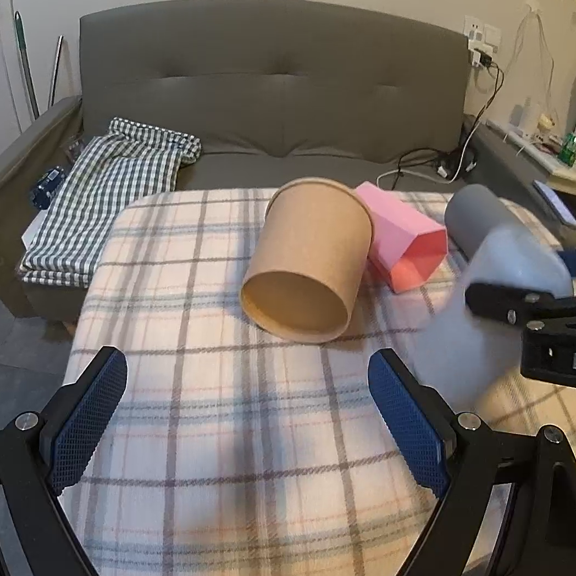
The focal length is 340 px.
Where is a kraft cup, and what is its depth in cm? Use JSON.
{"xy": [318, 256], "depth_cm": 19.2}
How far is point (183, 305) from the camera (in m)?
0.255
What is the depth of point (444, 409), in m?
0.072
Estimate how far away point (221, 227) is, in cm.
32.8
